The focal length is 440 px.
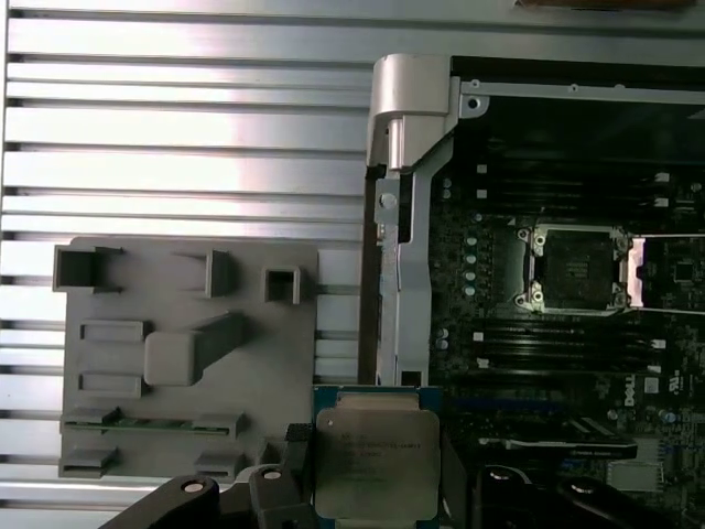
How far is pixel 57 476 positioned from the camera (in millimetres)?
386

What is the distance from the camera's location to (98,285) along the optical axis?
38.0cm

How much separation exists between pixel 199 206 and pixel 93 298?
0.402ft

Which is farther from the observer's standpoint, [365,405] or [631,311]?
[631,311]

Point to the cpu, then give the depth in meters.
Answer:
(376, 464), 0.149 meters

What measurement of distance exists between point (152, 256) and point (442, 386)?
27.3 cm

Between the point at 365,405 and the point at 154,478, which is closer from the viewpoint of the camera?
the point at 365,405

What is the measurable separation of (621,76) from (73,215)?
426mm

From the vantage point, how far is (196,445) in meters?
0.379

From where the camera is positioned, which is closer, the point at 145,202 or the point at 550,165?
the point at 550,165

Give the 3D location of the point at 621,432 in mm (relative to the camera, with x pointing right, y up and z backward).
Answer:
(229, -138, -366)

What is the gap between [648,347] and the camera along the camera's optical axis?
1.173ft

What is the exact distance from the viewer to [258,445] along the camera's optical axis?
379mm

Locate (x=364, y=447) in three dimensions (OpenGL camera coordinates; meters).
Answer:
(0.005, -0.061, -0.149)

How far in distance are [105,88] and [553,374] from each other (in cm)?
46.6

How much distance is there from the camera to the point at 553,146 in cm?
33.3

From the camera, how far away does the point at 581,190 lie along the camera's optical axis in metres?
0.364

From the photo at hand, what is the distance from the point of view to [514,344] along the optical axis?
364mm
